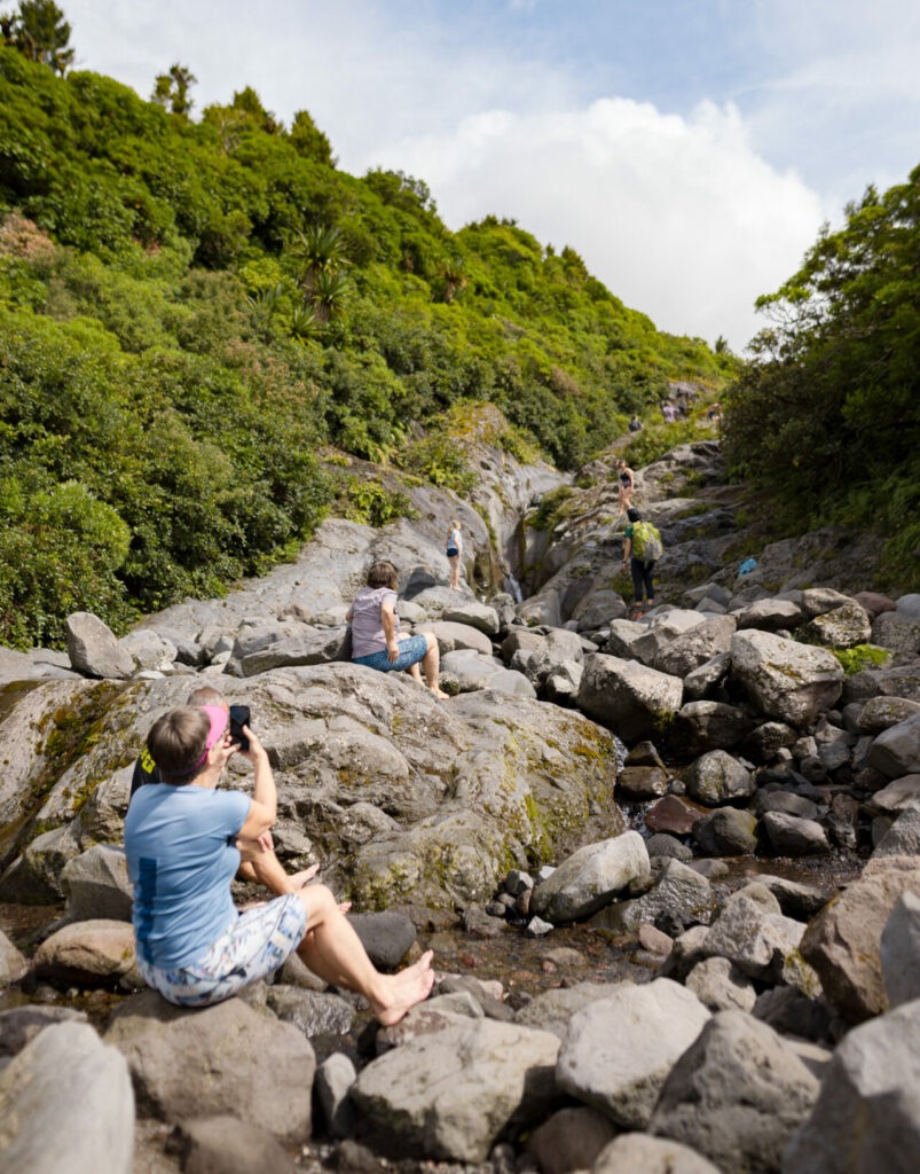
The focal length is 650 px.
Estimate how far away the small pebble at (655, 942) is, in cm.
494.9
